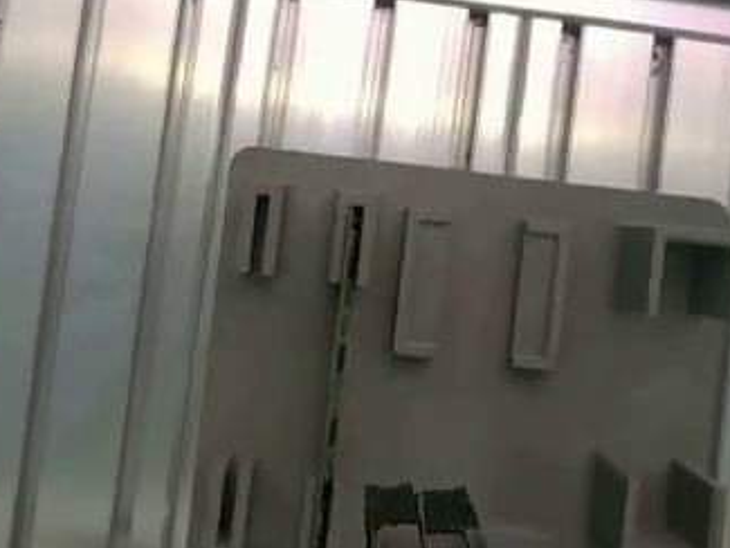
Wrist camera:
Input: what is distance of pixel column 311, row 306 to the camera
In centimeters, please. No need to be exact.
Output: approximately 36 centimetres
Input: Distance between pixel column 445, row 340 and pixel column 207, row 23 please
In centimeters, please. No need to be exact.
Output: approximately 16 centimetres
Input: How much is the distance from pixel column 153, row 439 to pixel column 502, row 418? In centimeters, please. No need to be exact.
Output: approximately 14 centimetres
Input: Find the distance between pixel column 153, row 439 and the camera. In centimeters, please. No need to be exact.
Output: approximately 37 centimetres
